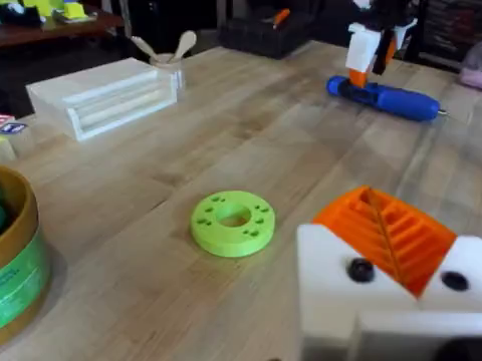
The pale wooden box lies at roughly 0.552 metres from the camera.
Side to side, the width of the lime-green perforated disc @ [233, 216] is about 0.088 metres.
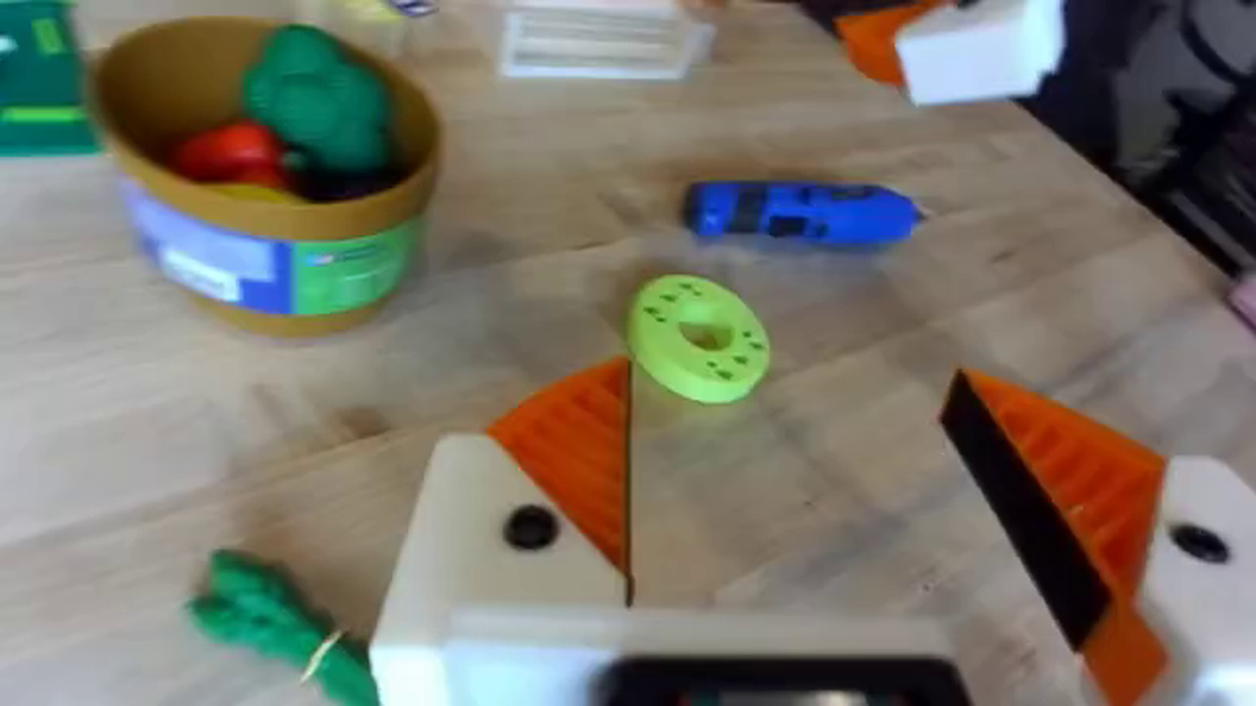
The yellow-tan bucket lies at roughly 0.307 metres from the camera.
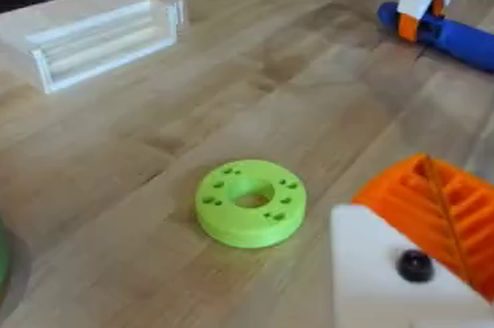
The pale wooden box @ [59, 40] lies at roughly 0.550 metres from the camera.
